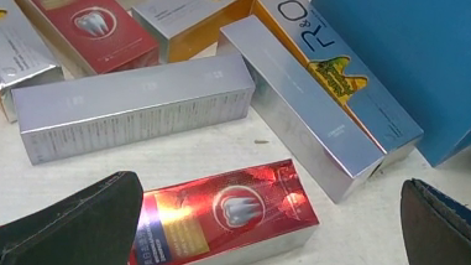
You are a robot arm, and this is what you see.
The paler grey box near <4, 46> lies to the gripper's left.
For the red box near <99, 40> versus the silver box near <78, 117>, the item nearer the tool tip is the silver box.
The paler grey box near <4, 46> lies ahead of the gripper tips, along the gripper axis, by 18.1 cm.
